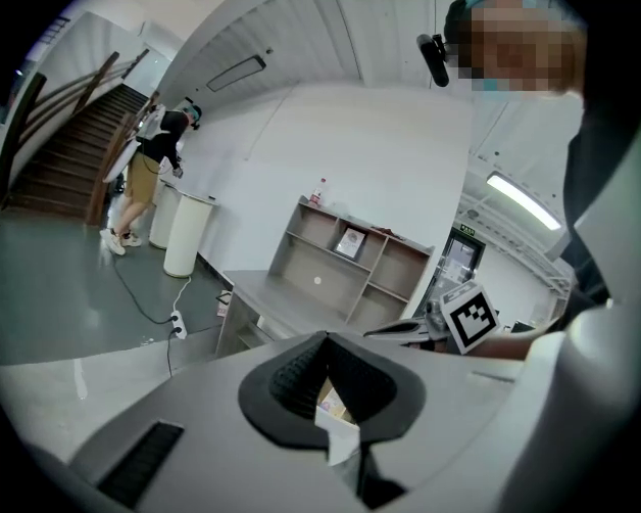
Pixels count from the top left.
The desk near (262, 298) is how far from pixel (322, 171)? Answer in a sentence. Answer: From pixel (322, 171) to the desk near (262, 298) it is 40 inches.
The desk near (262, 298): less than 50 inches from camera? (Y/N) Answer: Y
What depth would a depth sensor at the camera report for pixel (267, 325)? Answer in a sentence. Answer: Relative to the camera, pixel (267, 325) sits at a depth of 47 inches.
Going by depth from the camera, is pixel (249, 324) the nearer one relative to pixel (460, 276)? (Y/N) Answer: Y
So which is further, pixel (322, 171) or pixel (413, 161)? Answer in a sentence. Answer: Depth comparison of pixel (322, 171) and pixel (413, 161): the farther is pixel (322, 171).
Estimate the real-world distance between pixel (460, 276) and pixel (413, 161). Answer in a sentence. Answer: Going straight from pixel (460, 276) to pixel (413, 161) covers 138 inches.
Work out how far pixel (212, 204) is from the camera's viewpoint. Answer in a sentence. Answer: Pixel (212, 204) is at a depth of 47 inches.
